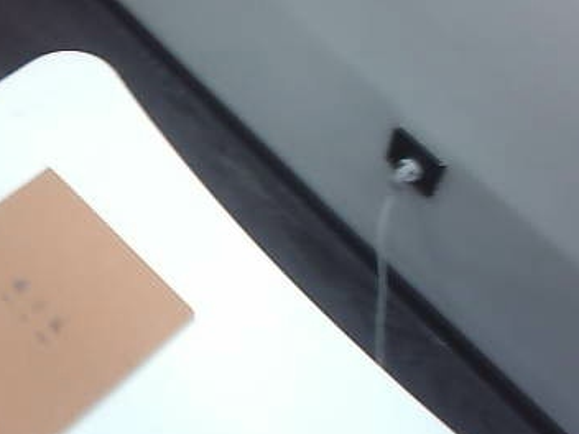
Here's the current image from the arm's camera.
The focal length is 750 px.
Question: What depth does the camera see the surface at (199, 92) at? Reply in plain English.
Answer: 152.2 cm from the camera.

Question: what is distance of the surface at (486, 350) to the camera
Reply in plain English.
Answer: I'd estimate 122.8 cm.

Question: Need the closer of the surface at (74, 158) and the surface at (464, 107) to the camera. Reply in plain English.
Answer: The surface at (74, 158), by the look of it.

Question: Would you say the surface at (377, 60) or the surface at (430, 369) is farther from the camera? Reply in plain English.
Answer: The surface at (430, 369) is the farther one.

